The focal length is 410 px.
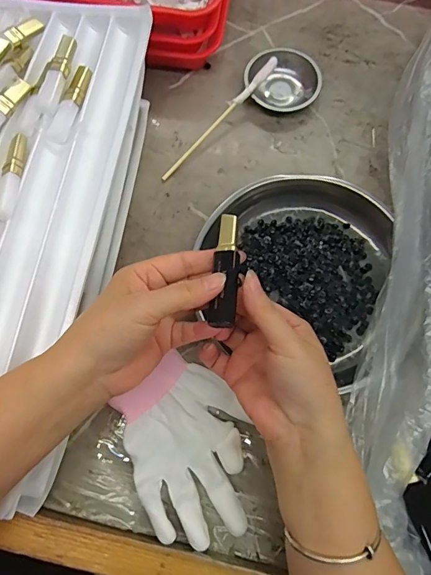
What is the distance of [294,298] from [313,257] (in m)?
0.05

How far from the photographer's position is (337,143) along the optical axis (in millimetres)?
445

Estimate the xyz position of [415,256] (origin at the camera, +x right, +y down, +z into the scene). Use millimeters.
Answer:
(165, -26, 342)

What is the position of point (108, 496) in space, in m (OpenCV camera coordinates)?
(-0.088, 0.171, 0.340)

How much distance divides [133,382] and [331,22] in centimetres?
47.0

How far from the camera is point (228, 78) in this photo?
47.0 centimetres

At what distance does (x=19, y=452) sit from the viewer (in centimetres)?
25.7

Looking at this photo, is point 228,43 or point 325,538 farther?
point 228,43

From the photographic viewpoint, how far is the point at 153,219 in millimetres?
416

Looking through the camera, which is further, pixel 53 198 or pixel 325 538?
pixel 53 198

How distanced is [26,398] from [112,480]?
0.13 metres

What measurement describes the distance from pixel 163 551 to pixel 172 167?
13.48 inches

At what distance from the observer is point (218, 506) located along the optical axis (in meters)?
0.33

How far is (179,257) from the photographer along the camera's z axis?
303mm

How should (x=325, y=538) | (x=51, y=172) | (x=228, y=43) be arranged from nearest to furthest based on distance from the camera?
(x=325, y=538), (x=51, y=172), (x=228, y=43)

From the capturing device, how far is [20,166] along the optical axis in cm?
33.3

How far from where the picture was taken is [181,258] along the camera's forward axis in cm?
30.4

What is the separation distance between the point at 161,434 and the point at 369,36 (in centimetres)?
49.3

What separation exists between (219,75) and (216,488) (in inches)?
16.76

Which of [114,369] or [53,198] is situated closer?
[114,369]

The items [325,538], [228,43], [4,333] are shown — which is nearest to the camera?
[325,538]

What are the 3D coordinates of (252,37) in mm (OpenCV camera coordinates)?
(43, -291, 482)

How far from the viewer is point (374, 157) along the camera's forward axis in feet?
1.45
